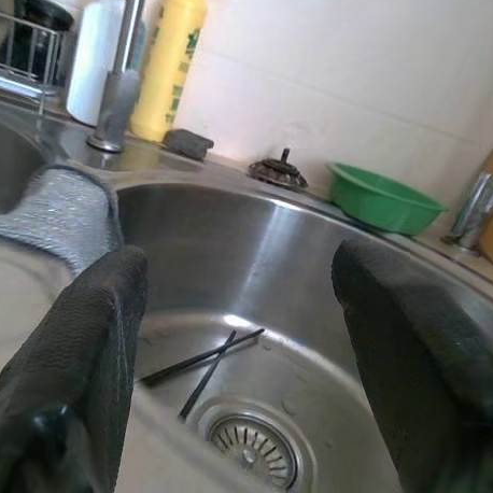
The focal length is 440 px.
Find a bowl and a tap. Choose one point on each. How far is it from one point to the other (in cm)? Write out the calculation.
Bowl: pixel (379, 201), depth ≈ 48.1 cm
Tap: pixel (489, 192), depth ≈ 51.6 cm
Gap across the image ≈ 14.6 cm
Depth gap = 51.6 - 48.1 = 3.5 cm
Distance = sqrt(gap across the image^2 + depth gap^2) = sqrt(14.6^2 + 3.5^2) = 15.0 cm
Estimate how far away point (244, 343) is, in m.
0.512
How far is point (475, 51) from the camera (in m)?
0.539
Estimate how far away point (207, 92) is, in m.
0.545
